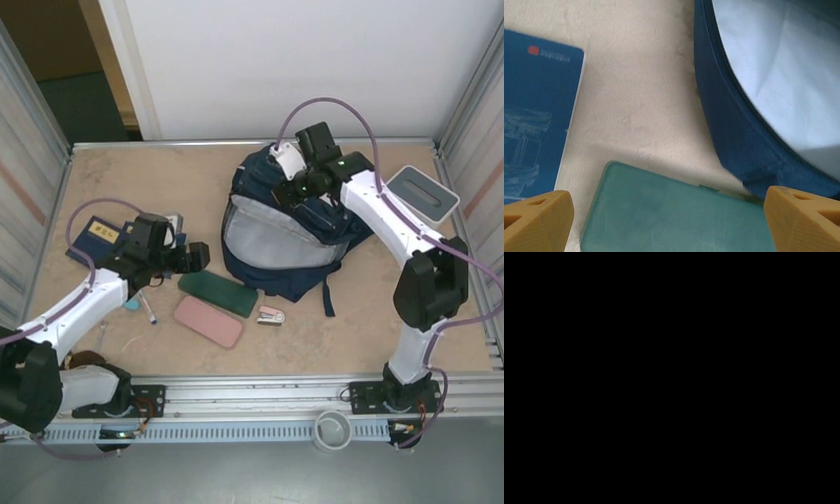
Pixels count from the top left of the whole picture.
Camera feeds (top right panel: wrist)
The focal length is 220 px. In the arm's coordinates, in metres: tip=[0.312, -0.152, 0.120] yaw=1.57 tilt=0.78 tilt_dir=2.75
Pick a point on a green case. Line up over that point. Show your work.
Green case: pixel (673, 215)
Spot straight below the gripper: (632, 190)
Offset right in the image ≈ 0.033 m
Offset up in the image ≈ -0.019 m
Image right, in the arm's axes = (cos(yaw), sin(yaw)) = (cos(1.57), sin(1.57)) = (0.001, 1.000)
Image up, in the arm's axes = (-sin(yaw), cos(yaw)) = (-1.000, 0.001)
Move = offset right × image right + offset up × image up = 0.033 × (0.001, 1.000) + (-0.019) × (-1.000, 0.001) = (0.019, 0.033) m
Goal = tip + move = (0.312, -0.152) + (0.019, 0.033) = (0.331, -0.119) m
Distance to move = √(0.019² + 0.033²) = 0.038 m
Lined up already (within 0.02 m)? 0.038 ≥ 0.02, so no
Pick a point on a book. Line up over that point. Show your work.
Book: pixel (525, 125)
Spot straight below the gripper: (632, 190)
Offset right in the image ≈ -0.079 m
Offset up in the image ≈ 0.046 m
Image right, in the arm's axes = (cos(yaw), sin(yaw)) = (cos(1.57), sin(1.57)) = (0.001, 1.000)
Image up, in the arm's axes = (-sin(yaw), cos(yaw)) = (-1.000, 0.001)
Move = offset right × image right + offset up × image up = -0.079 × (0.001, 1.000) + 0.046 × (-1.000, 0.001) = (-0.046, -0.079) m
Goal = tip + move = (0.312, -0.152) + (-0.046, -0.079) = (0.266, -0.231) m
Distance to move = √((-0.046)² + (-0.079)²) = 0.091 m
Lined up already (within 0.02 m)? 0.091 ≥ 0.02, so no
